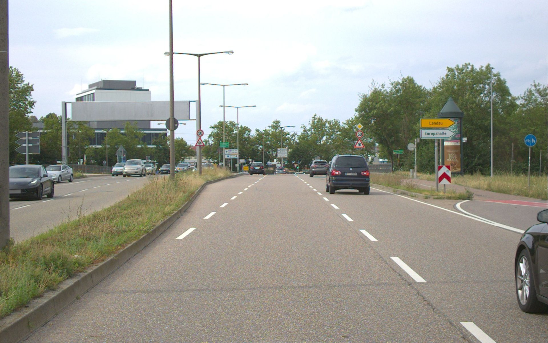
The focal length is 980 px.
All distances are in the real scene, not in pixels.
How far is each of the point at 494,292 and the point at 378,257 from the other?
3797mm

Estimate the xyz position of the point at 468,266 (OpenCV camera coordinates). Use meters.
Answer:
(2.75, 1.37, 13.72)

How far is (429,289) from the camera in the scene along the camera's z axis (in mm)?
11201

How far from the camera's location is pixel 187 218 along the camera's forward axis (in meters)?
23.5

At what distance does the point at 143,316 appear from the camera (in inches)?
363

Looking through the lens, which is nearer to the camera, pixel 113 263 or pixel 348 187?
pixel 113 263

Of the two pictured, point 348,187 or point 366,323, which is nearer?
point 366,323

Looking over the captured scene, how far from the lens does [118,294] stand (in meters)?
10.7

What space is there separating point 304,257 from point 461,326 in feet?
19.6

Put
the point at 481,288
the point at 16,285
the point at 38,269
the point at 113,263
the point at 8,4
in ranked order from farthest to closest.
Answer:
the point at 113,263
the point at 481,288
the point at 8,4
the point at 38,269
the point at 16,285

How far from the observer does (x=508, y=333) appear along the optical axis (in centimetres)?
847

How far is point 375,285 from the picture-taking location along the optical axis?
1162cm

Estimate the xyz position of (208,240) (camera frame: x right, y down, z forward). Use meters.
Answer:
(-1.15, 1.29, 17.54)

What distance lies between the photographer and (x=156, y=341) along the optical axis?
8064 millimetres

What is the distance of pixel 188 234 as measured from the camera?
18895 millimetres

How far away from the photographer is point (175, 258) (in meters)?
14.5

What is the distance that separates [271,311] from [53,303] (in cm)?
211

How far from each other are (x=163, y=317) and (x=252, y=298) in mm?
1479

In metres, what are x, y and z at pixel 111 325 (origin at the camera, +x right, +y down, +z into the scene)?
(-1.44, 1.39, 8.72)

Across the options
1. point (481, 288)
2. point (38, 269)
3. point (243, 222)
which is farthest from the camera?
point (243, 222)

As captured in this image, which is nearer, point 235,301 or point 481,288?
point 235,301

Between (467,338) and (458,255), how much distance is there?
7300 millimetres

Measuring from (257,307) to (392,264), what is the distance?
14.5 feet
